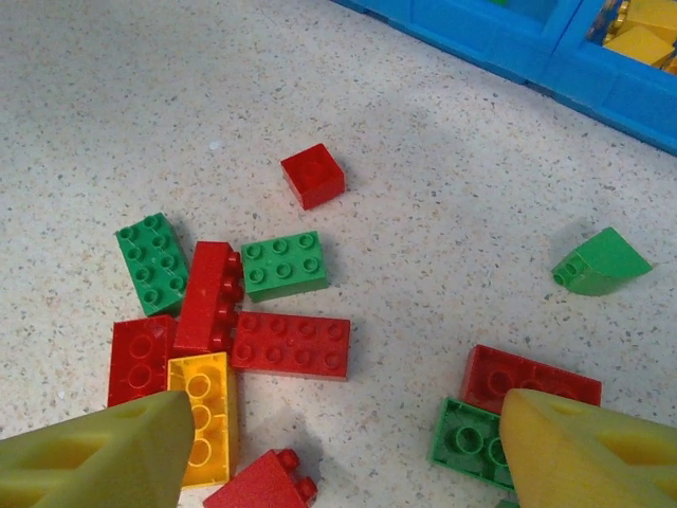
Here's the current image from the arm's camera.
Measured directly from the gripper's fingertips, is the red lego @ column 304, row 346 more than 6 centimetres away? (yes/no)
Yes.
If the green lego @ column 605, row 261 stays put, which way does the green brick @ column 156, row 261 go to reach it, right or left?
Right.
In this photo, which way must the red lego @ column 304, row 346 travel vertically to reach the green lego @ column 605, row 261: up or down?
Up.
